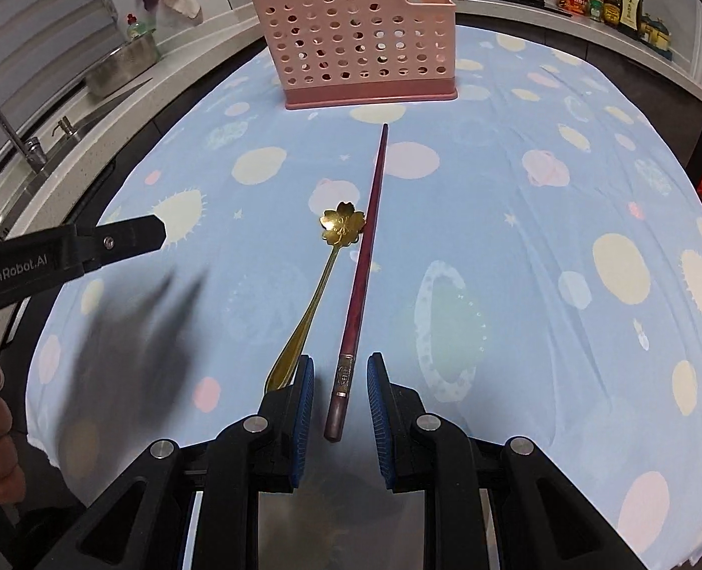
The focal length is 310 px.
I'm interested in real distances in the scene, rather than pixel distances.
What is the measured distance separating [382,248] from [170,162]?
262mm

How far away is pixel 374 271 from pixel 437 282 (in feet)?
0.113

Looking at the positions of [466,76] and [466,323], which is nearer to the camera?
[466,323]

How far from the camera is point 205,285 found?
0.600ft

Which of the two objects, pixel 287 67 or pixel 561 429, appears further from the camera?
pixel 287 67

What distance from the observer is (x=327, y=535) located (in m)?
0.101

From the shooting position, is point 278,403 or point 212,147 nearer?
point 278,403

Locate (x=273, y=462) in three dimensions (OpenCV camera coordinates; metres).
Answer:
(-0.019, 0.044, 0.066)

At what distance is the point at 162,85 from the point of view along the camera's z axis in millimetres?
347

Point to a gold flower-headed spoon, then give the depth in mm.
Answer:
[332, 252], 180 mm

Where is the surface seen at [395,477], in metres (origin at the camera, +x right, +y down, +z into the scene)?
(0.012, 0.049, 0.068)

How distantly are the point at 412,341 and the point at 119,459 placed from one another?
0.612 feet

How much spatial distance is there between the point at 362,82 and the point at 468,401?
286 mm

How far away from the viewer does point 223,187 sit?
0.765ft

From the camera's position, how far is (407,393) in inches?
4.01

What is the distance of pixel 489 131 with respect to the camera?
223 mm

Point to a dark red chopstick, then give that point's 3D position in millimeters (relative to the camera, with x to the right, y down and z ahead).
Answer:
(362, 273), at (7, -6, 168)

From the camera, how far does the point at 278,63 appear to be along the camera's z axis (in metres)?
0.248

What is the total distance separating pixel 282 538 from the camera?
0.101m
